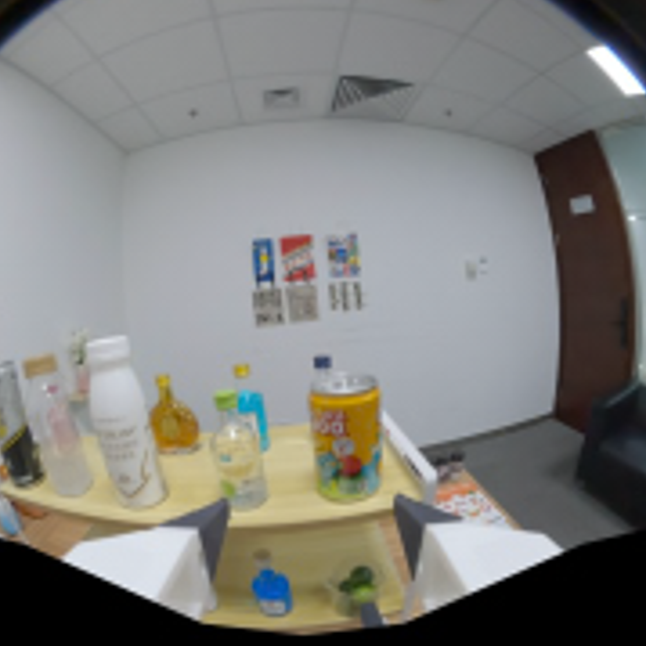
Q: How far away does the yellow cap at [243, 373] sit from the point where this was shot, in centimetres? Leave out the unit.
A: 32.0
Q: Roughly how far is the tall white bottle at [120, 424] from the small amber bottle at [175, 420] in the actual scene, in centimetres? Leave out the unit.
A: 12.0
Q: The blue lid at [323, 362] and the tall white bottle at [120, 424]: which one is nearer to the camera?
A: tall white bottle
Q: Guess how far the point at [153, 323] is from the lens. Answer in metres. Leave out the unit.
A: 1.917
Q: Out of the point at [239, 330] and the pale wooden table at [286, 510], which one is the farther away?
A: point at [239, 330]
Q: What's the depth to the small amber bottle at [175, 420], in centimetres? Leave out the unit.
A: 31.3
